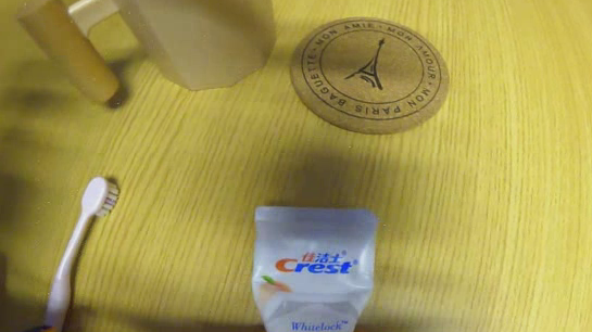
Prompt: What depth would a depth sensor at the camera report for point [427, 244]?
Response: 15.7 cm

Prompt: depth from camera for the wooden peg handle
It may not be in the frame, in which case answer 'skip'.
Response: 13.5 cm

